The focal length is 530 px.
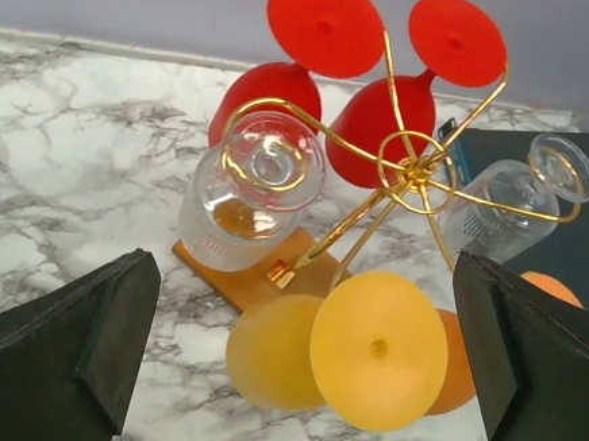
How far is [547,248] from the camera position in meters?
0.704

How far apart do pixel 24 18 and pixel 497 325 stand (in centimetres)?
66.0

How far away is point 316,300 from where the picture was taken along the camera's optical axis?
355 mm

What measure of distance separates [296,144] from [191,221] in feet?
0.286

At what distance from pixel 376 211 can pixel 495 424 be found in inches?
21.76

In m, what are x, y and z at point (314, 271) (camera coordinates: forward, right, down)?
(0.612, 0.023, 0.059)

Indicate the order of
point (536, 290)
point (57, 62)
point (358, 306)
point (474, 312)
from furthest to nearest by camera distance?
point (57, 62) → point (358, 306) → point (474, 312) → point (536, 290)

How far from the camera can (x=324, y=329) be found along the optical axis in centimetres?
25.2

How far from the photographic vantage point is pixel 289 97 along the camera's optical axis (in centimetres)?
36.3

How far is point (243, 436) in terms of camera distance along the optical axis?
21.67 inches

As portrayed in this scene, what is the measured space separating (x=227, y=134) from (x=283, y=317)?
0.432 ft

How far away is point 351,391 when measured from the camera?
9.80 inches

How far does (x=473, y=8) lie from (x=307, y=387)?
27.9 cm

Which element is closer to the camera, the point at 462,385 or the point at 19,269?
the point at 462,385

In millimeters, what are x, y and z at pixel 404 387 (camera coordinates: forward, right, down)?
(257, 54, 81)

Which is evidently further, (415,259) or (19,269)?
(415,259)

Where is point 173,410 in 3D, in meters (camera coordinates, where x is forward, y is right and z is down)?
(0.539, -0.119, 0.188)

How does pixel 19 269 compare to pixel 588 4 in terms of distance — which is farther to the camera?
pixel 588 4

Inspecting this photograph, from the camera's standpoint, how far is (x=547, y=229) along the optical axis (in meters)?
0.380

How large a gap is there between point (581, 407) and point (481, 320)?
0.050 meters

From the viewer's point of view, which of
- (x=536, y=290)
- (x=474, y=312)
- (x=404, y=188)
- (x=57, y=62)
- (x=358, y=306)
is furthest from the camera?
(x=57, y=62)

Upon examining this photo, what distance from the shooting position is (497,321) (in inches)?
4.57

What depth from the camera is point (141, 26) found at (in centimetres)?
63.8
